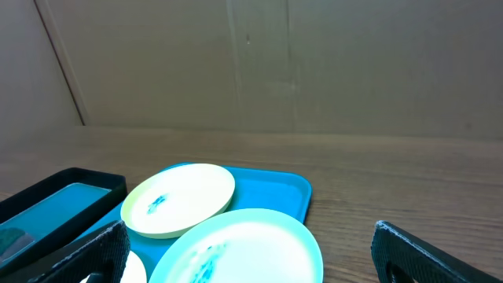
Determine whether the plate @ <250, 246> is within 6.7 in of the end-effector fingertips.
no
